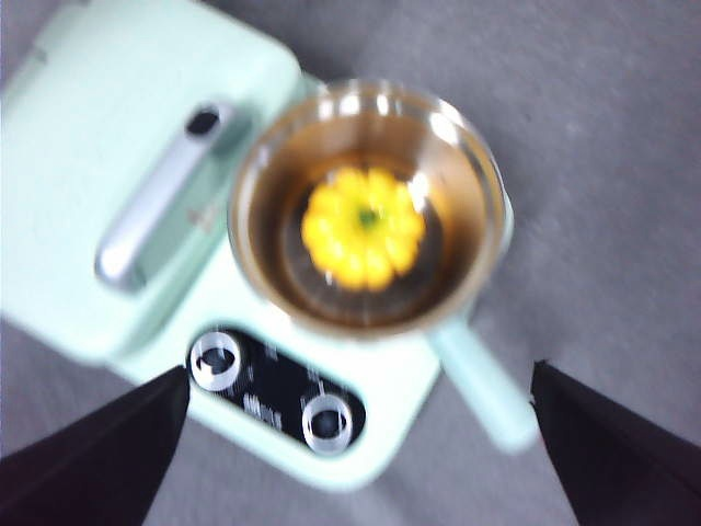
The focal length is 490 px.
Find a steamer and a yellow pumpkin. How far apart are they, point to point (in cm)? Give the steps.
Steamer: pixel (290, 269), depth: about 31.2 cm
Yellow pumpkin: pixel (363, 225), depth: about 30.6 cm
Gap across the image: about 5.3 cm
Depth gap = 31.2 - 30.6 = 0.6 cm
Distance = sqrt(gap across the image^2 + depth gap^2) = sqrt(5.3^2 + 0.6^2) = 5.3 cm
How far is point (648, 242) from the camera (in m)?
0.416
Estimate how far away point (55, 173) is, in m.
0.322
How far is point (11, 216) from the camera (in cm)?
31.8
